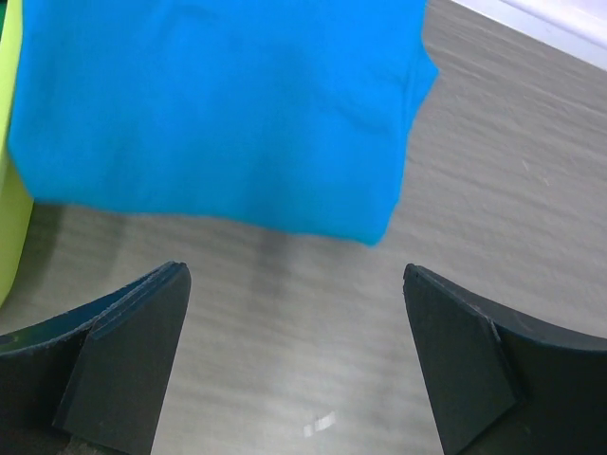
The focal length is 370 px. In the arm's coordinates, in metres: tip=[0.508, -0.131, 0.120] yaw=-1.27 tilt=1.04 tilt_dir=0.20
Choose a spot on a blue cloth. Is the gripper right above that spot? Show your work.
Blue cloth: pixel (262, 113)
Spot straight below the gripper: (271, 280)
Gap right in the image: about -0.012 m
Gap up in the image: about 0.081 m
Image right, in the arm's axes = (cos(yaw), sin(yaw)) = (cos(-1.27), sin(-1.27)) = (0.296, -0.955)
Image up, in the arm's axes = (-sin(yaw), cos(yaw)) = (0.955, 0.296)
Move = gap right * image right + gap up * image up = -0.012 * (0.296, -0.955) + 0.081 * (0.955, 0.296) = (0.074, 0.035) m
New position = tip + move = (0.508, -0.131) + (0.074, 0.035) = (0.582, -0.096) m
Distance to move = sqrt(0.074^2 + 0.035^2) = 0.082 m
Lined up (within 0.02 m)? 0.082 >= 0.02, so no
